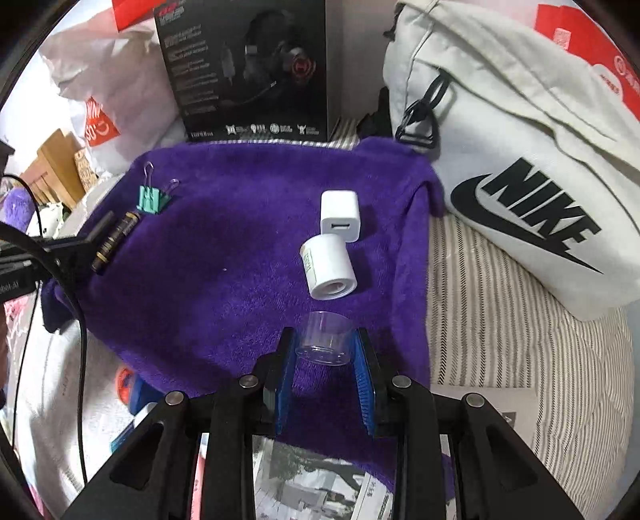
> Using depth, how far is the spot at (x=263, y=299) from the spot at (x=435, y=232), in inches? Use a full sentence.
The distance of the spot at (x=263, y=299) from the spot at (x=435, y=232) is about 5.8 inches.
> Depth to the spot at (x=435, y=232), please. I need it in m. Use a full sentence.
In camera coordinates, the spot at (x=435, y=232) has a depth of 0.193 metres.
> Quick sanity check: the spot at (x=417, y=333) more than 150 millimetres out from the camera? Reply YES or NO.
NO
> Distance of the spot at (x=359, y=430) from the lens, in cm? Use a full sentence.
The depth of the spot at (x=359, y=430) is 11.3 centimetres.
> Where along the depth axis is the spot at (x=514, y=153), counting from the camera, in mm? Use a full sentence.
Relative to the camera, the spot at (x=514, y=153) sits at a depth of 112 millimetres.
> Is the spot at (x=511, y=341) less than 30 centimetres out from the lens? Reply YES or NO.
YES
